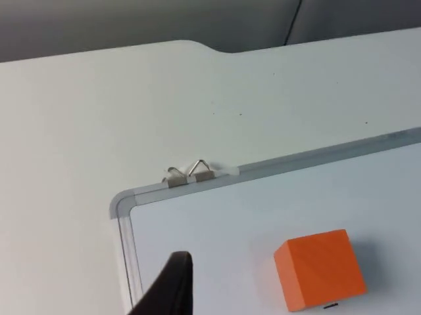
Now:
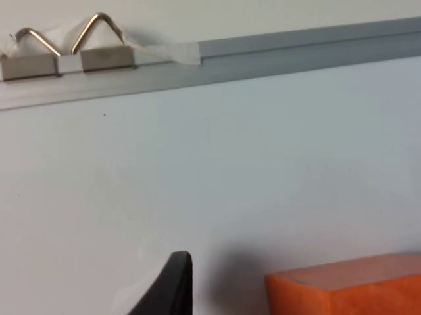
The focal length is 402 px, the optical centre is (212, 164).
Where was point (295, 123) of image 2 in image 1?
[284, 195]
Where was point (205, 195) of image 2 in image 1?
[249, 226]
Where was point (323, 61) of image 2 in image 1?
[293, 168]
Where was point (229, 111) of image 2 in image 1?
[255, 192]
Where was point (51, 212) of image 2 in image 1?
[190, 237]
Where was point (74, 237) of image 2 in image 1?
[200, 246]
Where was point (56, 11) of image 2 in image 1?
[182, 159]
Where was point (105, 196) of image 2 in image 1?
[210, 229]
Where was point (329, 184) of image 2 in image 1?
[301, 219]
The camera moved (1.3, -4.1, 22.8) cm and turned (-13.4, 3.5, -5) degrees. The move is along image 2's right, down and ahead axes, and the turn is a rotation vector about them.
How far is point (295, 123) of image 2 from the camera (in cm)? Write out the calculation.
In image 1: (284, 195)
Lens distortion: small
Corrected for the turn = (284, 195) rotated by (13.4, -3.5, 5) degrees = (260, 106)
Shift in x = 260 − 295 = -35 px
Pixels from centre = 260 − 212 = 48 px
Depth = (focal length × move right − pixels from centre × move ahead) / shift = (402 × 1.3 − 48 × 22.8) / (-35) = (522.6 − 1094.4) / (-35) = -571.8 / (-35) = 16.3 cm
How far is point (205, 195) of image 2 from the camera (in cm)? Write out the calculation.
In image 1: (249, 226)
Lens distortion: small
Corrected for the turn = (249, 226) rotated by (13.4, -3.5, 5) degrees = (223, 133)
Shift in y = 133 − 195 = -62 px
Pixels from centre = 133 − 164 = -31 px
Depth = (focal length × move down − pixels from centre × move ahead) / shift = (402 × (-4.1) − (-31) × 22.8) / (-62) = (-1648.2 − (-706.8)) / (-62) = -941.4 / (-62) = 15.2 cm
